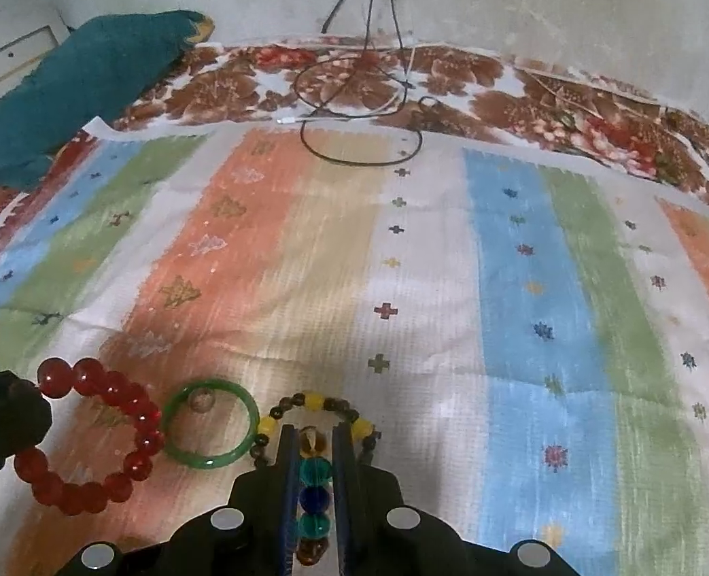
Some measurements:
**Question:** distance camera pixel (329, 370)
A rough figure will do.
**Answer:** roughly 0.31 m

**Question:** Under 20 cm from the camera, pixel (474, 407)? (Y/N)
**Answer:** N

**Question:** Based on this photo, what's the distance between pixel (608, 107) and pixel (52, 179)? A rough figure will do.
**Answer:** roughly 1.01 m

